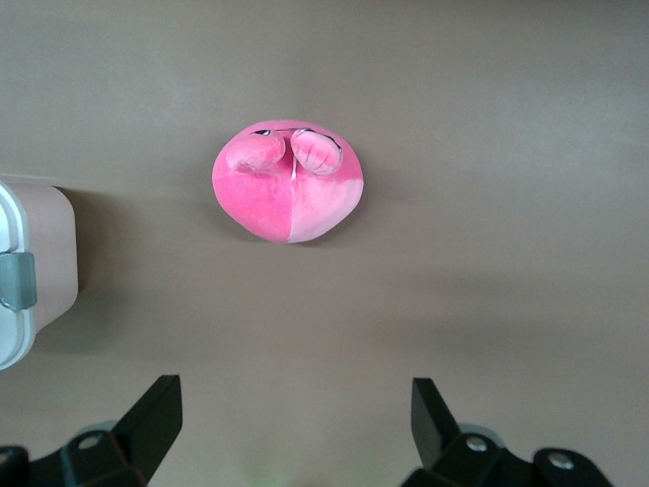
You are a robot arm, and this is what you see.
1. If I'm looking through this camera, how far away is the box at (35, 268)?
46 cm.
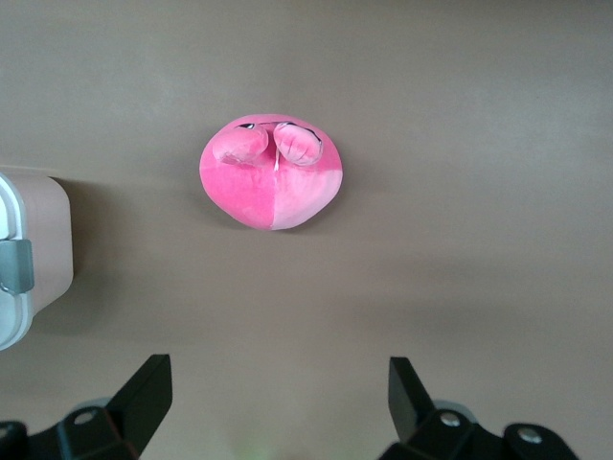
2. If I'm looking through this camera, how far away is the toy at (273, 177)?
43 cm.
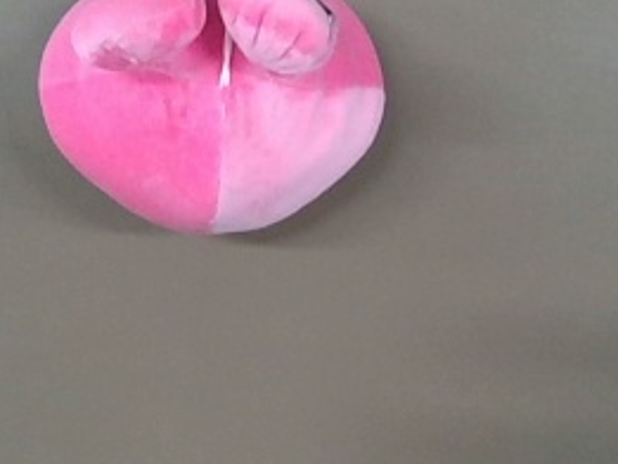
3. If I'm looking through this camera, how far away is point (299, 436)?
62 cm.
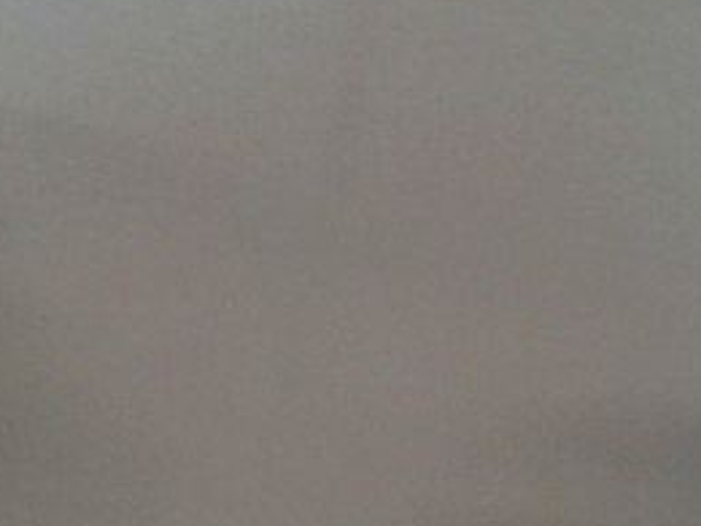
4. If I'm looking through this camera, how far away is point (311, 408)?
59 cm.
